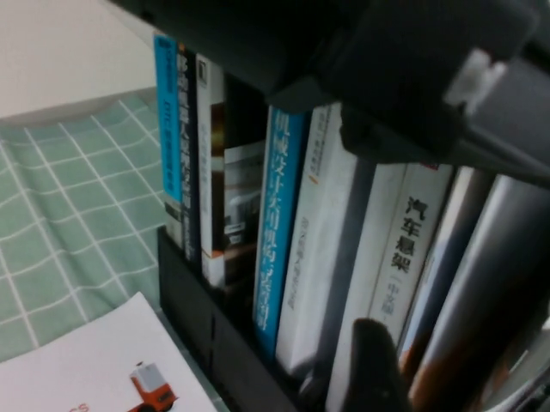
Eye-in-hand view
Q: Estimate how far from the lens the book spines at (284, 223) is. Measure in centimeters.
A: Its depth is about 26.4 centimeters.
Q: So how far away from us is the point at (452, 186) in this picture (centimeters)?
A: It's about 17.8 centimeters away.
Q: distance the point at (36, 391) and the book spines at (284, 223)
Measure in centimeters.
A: It's about 23.4 centimeters.
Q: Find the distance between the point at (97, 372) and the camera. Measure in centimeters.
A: 38.2 centimeters, roughly.
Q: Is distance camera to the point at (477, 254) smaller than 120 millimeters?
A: No.
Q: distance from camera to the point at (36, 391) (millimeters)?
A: The depth is 368 millimeters.
